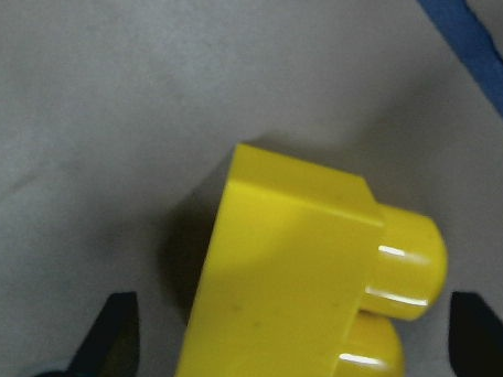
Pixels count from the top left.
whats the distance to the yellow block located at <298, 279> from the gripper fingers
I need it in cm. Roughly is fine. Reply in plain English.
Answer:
The straight-line distance between the gripper tips and the yellow block located at <298, 279> is 5 cm.
